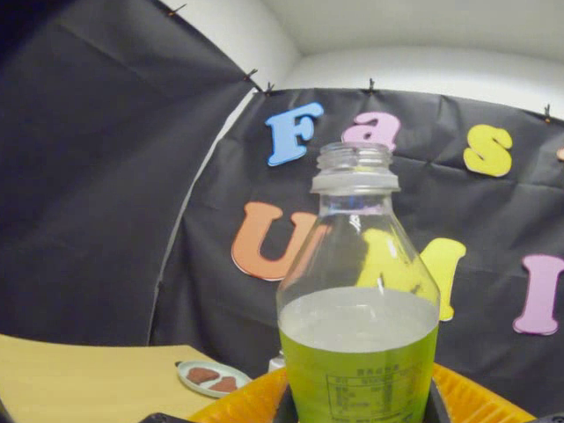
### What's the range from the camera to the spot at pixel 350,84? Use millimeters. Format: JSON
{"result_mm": 1308}

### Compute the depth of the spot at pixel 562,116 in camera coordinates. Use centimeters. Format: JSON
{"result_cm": 68.7}

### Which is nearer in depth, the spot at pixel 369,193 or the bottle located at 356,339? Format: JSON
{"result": "bottle located at 356,339"}

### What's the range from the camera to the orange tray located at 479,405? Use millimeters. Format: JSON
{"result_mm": 62}

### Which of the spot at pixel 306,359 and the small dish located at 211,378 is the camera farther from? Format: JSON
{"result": "small dish located at 211,378"}

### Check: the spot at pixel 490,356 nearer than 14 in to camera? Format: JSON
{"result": false}

